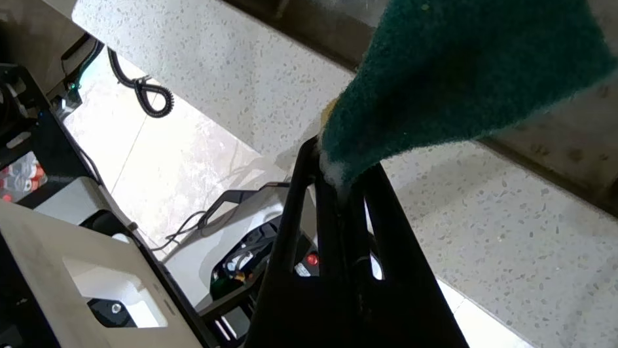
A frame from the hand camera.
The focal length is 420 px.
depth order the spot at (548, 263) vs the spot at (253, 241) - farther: spot at (253, 241)
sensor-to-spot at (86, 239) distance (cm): 35
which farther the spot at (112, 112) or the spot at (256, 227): spot at (112, 112)
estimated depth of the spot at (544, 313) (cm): 29
